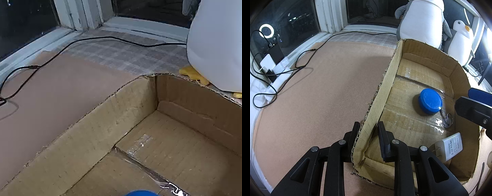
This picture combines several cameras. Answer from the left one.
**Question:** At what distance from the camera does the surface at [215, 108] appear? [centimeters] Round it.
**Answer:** The depth is 21 cm.

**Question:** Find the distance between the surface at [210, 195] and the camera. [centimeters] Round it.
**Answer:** Roughly 17 cm from the viewpoint.

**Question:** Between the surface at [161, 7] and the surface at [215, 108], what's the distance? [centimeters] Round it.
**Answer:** Straight line: 35 cm.

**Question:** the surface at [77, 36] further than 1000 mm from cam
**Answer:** No

